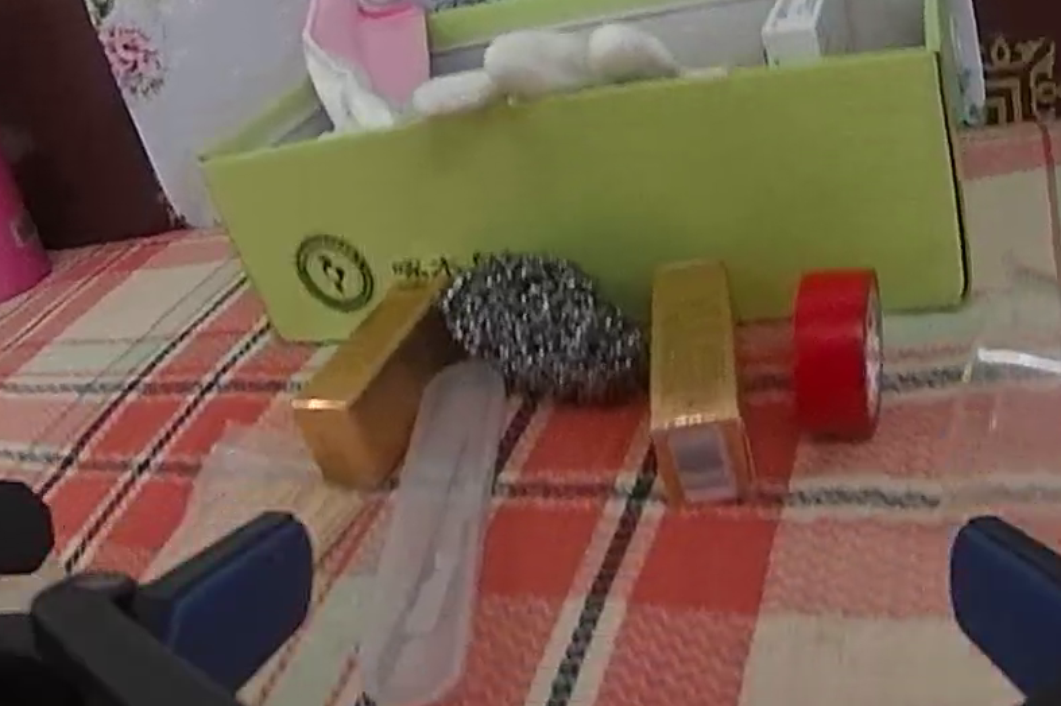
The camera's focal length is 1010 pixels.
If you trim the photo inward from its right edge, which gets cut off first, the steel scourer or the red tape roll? the red tape roll
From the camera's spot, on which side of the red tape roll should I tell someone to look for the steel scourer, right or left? left
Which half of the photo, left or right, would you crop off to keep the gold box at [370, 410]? right
